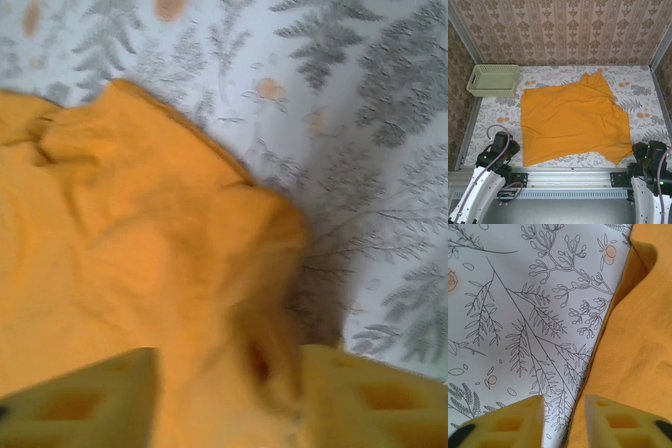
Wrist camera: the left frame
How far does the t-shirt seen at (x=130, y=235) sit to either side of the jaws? 7.6 cm left
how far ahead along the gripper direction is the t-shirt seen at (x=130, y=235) 19.1 cm
